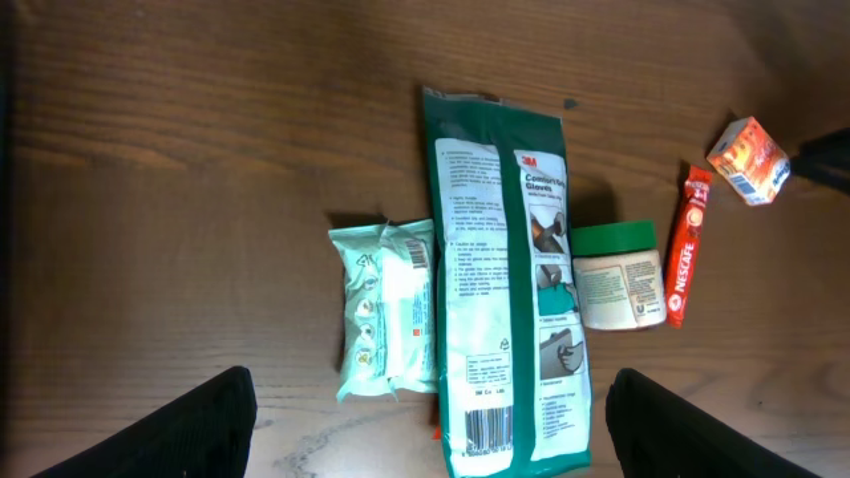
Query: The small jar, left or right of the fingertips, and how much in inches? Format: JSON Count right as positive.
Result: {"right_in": 5.6}
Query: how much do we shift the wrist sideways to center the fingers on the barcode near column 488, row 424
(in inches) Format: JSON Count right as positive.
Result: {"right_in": 1.6}
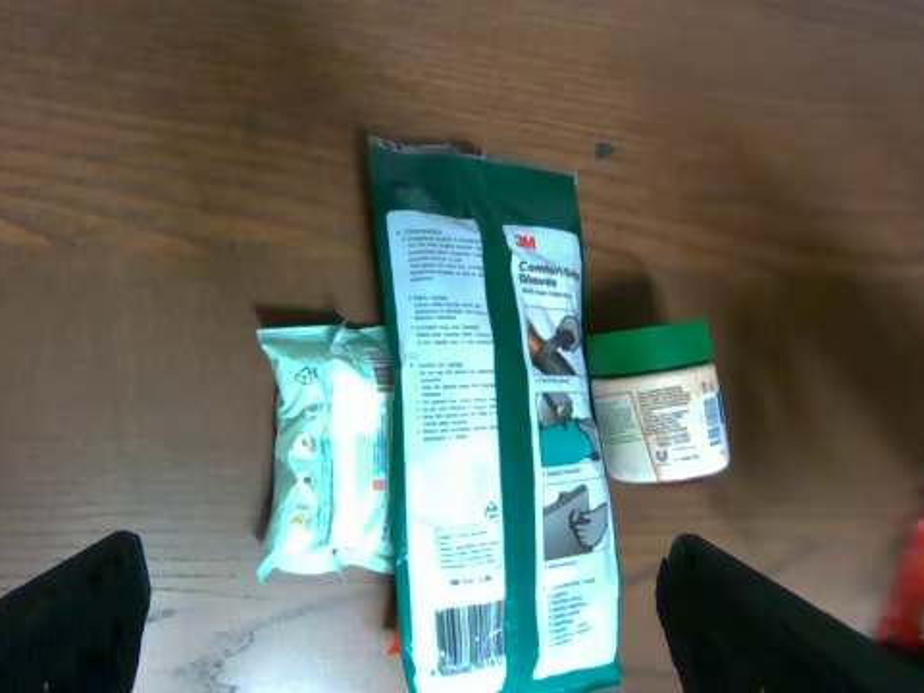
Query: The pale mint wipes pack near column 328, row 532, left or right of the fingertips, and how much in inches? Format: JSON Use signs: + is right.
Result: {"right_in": -1.3}
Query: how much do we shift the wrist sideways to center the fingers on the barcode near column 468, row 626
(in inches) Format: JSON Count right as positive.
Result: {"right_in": 1.3}
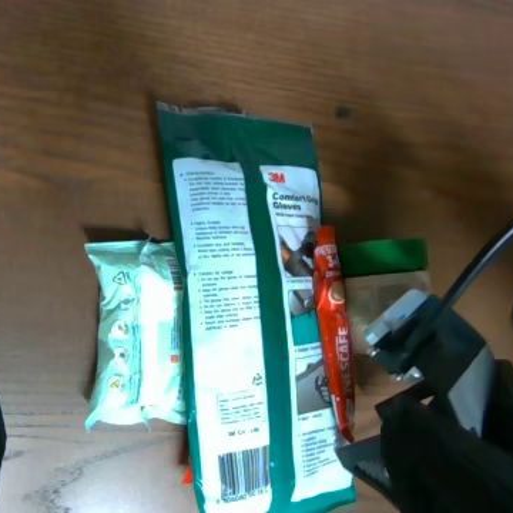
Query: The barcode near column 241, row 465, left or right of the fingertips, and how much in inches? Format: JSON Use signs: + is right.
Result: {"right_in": 1.3}
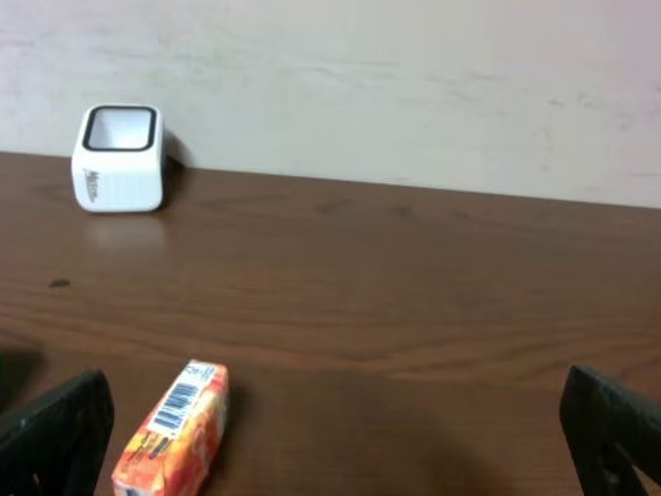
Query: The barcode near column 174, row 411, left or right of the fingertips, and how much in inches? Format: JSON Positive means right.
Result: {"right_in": -3.0}
